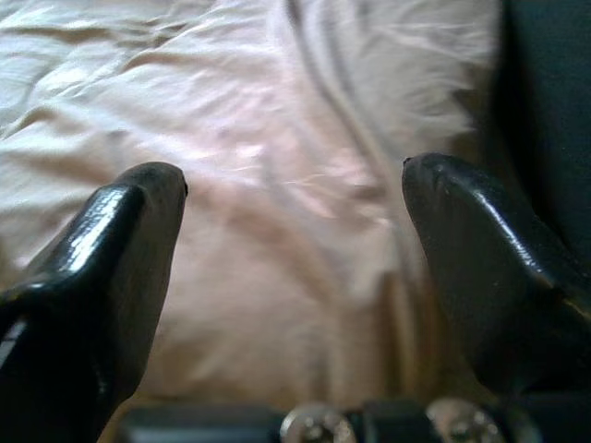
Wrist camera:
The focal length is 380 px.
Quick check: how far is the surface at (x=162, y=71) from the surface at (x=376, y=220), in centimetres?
26.6
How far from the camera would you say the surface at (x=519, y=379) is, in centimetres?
6.1
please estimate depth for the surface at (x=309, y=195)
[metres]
0.225
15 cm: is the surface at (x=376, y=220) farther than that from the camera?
Yes.
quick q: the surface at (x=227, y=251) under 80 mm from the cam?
No.
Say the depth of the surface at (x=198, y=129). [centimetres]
28.3
